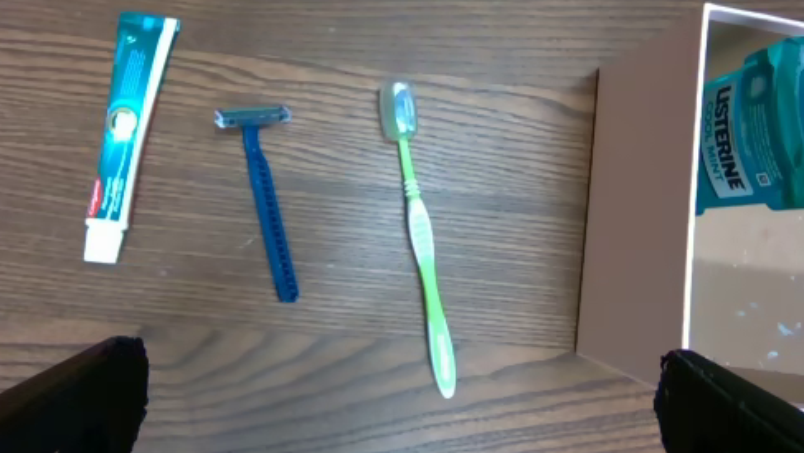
Estimate how much forward motion is left before the fingertips come level with the toothpaste tube located at (127, 136). Use centimeters. Round it.
Something like 20 centimeters.

How far does the arm still need to advance before the fingertips are even with the bottle located at (778, 128)? Use centimeters. Round it.
About 15 centimeters.

Sideways, where's the blue razor located at (266, 202) compared to the fingertips? Use centimeters. Round it.
Roughly 8 centimeters to the left for the blue razor located at (266, 202).

I want to know the distance between the gripper fingertips and the toothbrush located at (423, 243). Use centimeters. Round it.
22 centimeters from the fingertips.

Tell me the sideways distance I'd have to cover to line up with the bottle located at (778, 128). Use centimeters. Round it.
Maybe 17 centimeters to the right.

Which direction and how far sideways to align the fingertips with the toothpaste tube located at (127, 136)? Use centimeters. Round it.
15 centimeters to the left, more or less.

